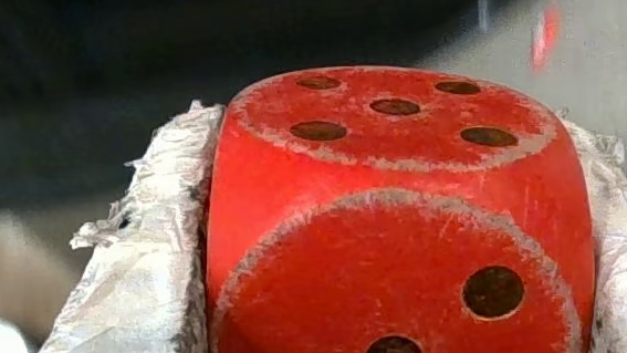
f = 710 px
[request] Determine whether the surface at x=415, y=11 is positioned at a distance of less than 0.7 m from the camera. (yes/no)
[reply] yes
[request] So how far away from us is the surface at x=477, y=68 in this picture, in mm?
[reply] 755 mm
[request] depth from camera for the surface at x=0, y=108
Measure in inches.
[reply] 11.6 in
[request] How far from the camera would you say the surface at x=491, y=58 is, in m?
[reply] 0.759 m
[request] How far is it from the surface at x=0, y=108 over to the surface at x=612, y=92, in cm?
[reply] 62.7 cm
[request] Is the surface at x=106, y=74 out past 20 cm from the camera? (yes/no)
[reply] yes
